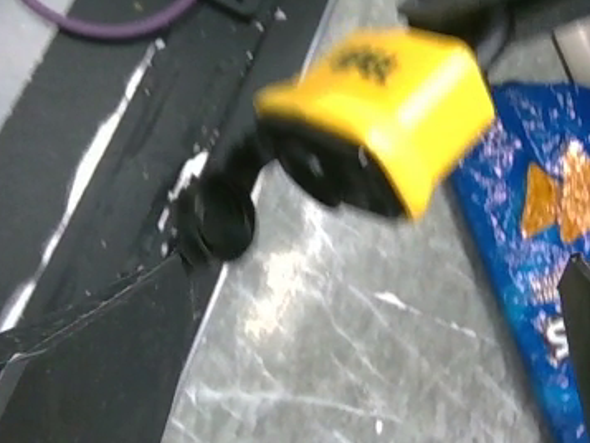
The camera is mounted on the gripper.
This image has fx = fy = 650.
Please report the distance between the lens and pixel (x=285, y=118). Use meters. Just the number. 0.146
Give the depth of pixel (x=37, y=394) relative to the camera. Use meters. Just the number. 0.095
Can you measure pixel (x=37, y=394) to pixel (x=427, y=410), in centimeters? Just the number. 40.2
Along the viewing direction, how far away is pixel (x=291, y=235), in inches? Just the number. 18.0
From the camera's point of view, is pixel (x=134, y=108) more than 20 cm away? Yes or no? Yes
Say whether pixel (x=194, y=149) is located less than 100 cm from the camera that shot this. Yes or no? Yes
